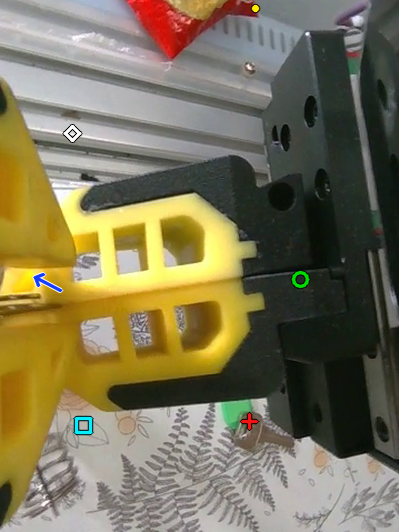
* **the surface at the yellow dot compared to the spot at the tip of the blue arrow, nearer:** the spot at the tip of the blue arrow
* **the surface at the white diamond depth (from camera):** 26.8 cm
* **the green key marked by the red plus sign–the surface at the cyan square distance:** 11.0 cm
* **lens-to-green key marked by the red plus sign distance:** 28.8 cm
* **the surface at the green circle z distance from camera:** 9.2 cm
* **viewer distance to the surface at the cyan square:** 24.3 cm
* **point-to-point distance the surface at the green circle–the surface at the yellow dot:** 30.6 cm
